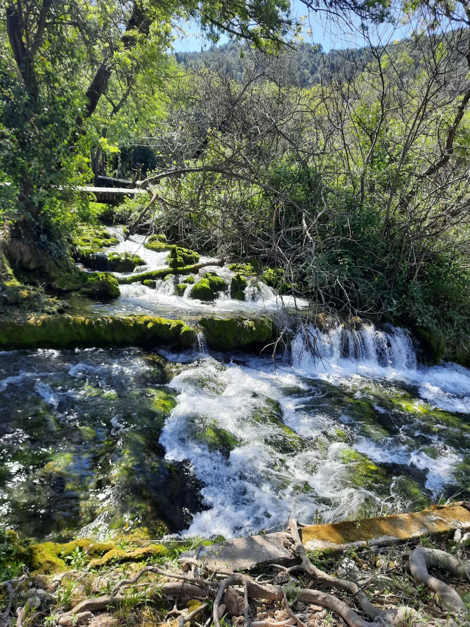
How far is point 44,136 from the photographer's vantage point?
660 cm

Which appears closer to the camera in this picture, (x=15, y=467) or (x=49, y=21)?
(x=15, y=467)

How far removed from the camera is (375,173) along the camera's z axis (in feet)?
28.1

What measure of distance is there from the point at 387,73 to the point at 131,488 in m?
9.83

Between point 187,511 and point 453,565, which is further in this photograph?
point 187,511

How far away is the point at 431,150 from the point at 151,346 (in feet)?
25.7

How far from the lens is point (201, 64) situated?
1969 centimetres

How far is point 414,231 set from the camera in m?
7.85

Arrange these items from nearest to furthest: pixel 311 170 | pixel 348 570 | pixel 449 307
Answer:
pixel 348 570, pixel 311 170, pixel 449 307

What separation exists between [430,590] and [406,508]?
7.57ft

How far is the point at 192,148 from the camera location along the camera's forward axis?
291 inches

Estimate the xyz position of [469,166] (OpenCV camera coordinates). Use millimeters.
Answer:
(4710, -2953, 7109)

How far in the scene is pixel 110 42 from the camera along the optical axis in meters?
6.92

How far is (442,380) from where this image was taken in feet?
26.5

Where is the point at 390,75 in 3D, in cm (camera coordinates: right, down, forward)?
(366, -560, 834)

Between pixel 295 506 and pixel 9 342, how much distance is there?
521 centimetres

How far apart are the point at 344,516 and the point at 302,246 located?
2.90m

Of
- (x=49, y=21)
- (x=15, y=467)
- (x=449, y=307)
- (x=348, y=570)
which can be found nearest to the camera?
(x=348, y=570)

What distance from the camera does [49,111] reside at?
652 centimetres

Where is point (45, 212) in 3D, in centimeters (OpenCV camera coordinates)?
(-399, -213, 746)

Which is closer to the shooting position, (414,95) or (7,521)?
(7,521)

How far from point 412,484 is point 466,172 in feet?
20.0

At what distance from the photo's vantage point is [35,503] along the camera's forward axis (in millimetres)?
3420
